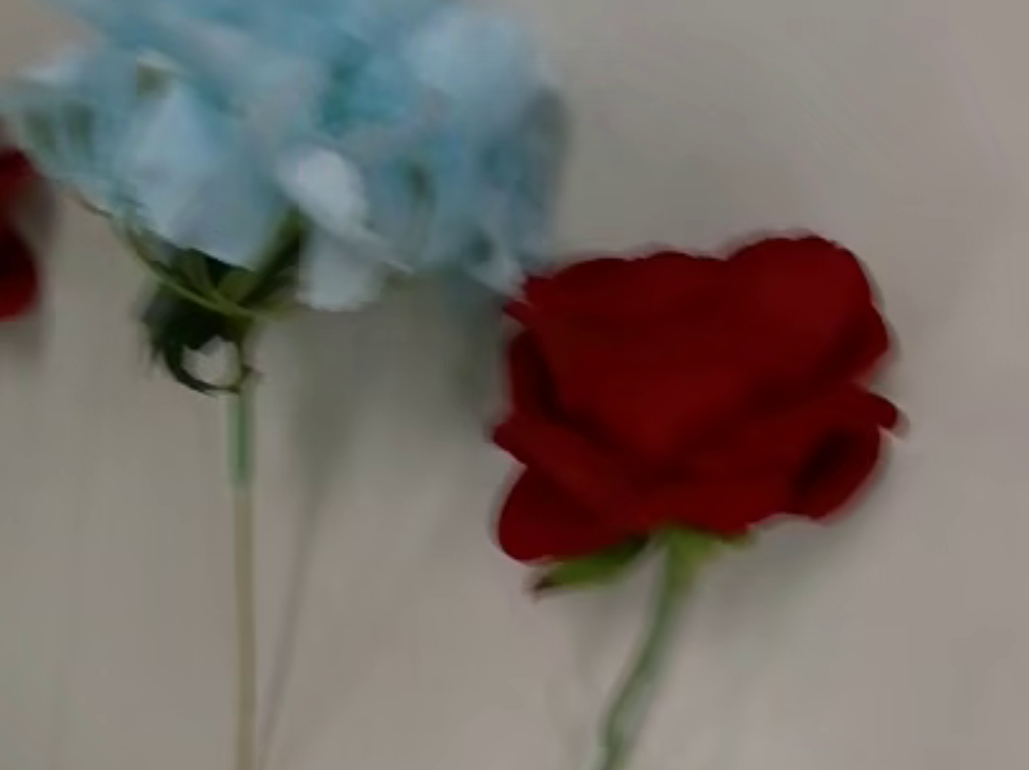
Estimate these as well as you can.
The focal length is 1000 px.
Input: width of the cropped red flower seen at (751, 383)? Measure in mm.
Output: Looks like 78 mm.
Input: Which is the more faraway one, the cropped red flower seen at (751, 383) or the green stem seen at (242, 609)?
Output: The more distant is the green stem.
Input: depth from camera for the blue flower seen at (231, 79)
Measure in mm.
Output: I'd say 198 mm.
